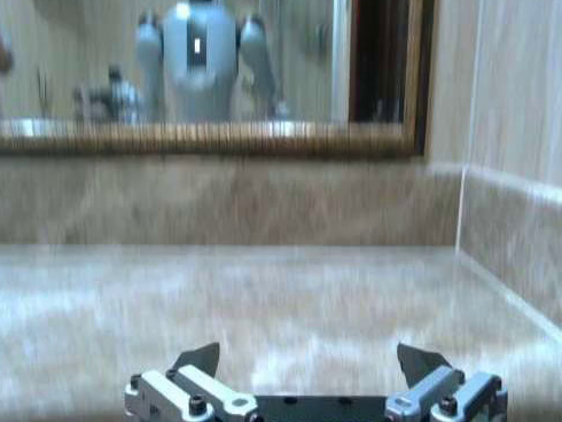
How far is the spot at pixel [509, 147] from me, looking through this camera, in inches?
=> Close to 23.2 in.
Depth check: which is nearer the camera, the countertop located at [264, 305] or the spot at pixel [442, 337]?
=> The spot at pixel [442, 337] is nearer.
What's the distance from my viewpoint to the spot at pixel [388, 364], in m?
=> It's about 0.397 m away.
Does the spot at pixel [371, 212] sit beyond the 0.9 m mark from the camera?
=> No.
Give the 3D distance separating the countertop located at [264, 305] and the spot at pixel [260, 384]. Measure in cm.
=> About 15.6 cm.
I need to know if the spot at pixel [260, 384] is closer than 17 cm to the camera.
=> No.
